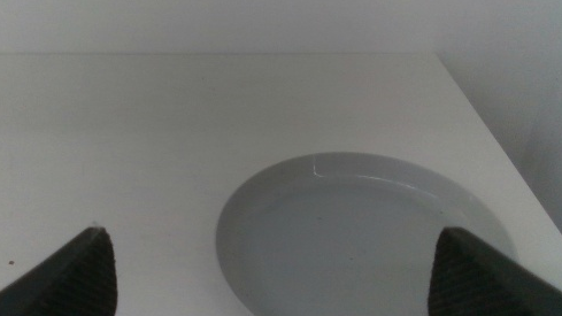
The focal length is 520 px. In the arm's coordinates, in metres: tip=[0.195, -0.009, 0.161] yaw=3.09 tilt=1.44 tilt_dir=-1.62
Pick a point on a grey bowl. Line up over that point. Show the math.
Grey bowl: pixel (367, 232)
Spot straight below the gripper: below the picture
Offset right in the picture ≈ 0.076 m
Offset up in the picture ≈ 0.194 m
Picture right, in the arm's axes = (cos(yaw), sin(yaw)) = (cos(3.09), sin(3.09)) = (-0.999, 0.052)
Picture up, in the arm's axes = (-sin(yaw), cos(yaw)) = (-0.052, -0.999)
Move = offset right × picture right + offset up × picture up = 0.076 × (-0.999, 0.052) + 0.194 × (-0.052, -0.999) = (-0.086, -0.190) m
Target = tip + move = (0.195, -0.009) + (-0.086, -0.190) = (0.109, -0.199) m
Distance to move = √((-0.086)² + (-0.190)²) = 0.209 m
Lined up already (within 0.02 m)? 0.209 ≥ 0.02, so no
